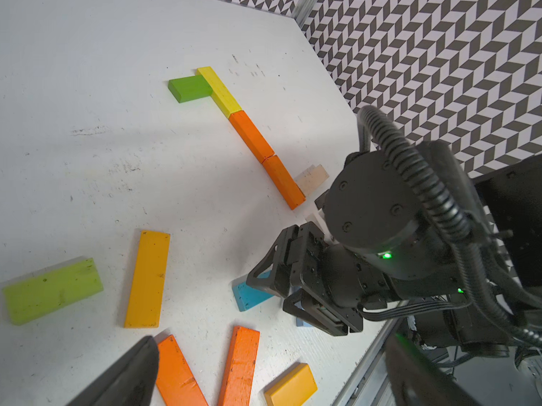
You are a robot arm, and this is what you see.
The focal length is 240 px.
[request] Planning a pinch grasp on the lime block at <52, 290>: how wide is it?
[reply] The true width of the lime block at <52, 290> is 1.3 inches.
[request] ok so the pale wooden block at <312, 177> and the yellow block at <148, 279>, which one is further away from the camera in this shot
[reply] Seen from the camera, of the pale wooden block at <312, 177> and the yellow block at <148, 279> the further one is the pale wooden block.
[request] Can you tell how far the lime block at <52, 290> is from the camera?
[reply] In this image, the depth of the lime block at <52, 290> is roughly 8.0 inches.
